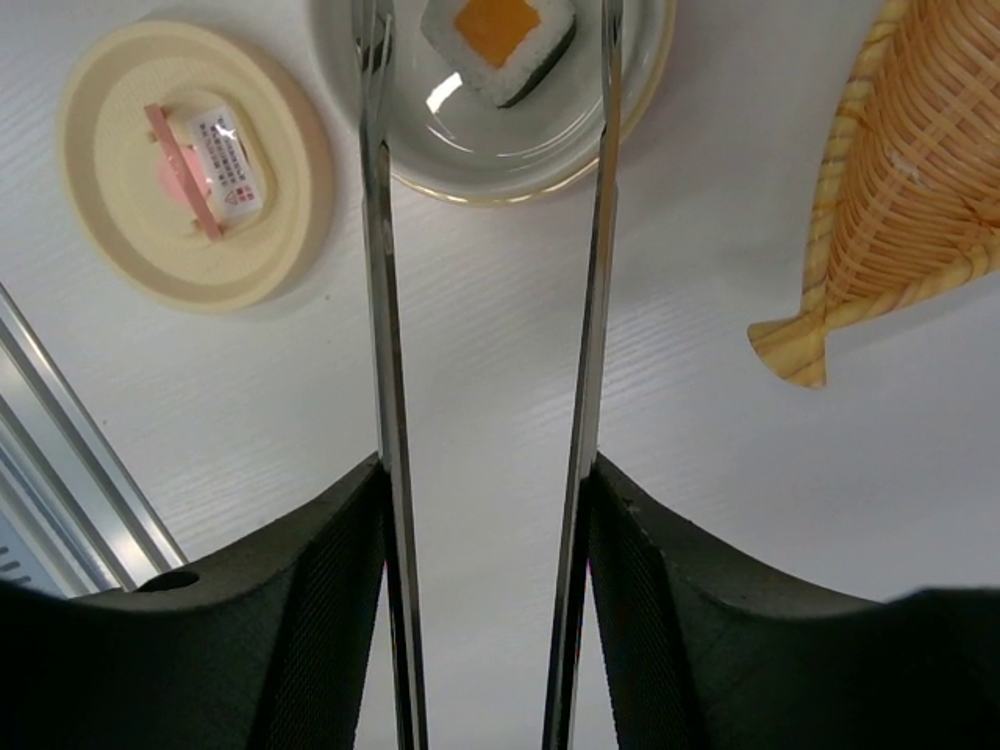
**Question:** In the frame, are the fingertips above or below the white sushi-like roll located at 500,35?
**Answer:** below

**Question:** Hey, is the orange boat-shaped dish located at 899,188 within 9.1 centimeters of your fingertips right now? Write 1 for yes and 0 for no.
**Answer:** 0

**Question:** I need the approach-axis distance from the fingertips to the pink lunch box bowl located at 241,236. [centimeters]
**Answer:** 13.4

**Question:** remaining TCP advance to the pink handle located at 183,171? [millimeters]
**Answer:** 141

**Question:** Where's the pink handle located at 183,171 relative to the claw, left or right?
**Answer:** left

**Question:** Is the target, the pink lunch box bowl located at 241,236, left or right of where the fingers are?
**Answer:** left

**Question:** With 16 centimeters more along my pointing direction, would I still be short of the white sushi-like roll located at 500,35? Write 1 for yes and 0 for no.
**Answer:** 0

